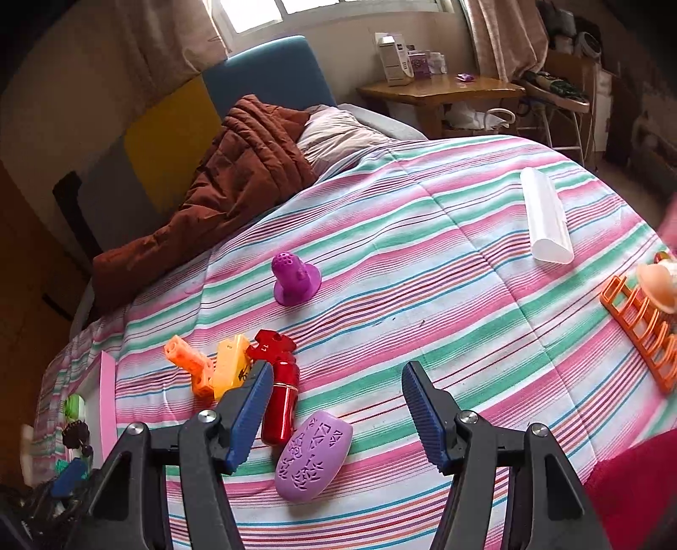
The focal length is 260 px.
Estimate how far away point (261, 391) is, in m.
0.096
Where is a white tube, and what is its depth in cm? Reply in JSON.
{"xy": [546, 220], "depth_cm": 19.6}
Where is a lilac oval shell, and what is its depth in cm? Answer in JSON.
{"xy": [313, 455], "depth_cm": 14.7}
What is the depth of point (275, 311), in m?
0.268
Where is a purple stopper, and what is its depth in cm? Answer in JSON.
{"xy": [294, 279], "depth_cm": 25.7}
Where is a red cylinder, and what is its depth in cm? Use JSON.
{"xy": [281, 402], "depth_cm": 18.3}
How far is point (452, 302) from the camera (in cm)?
21.2
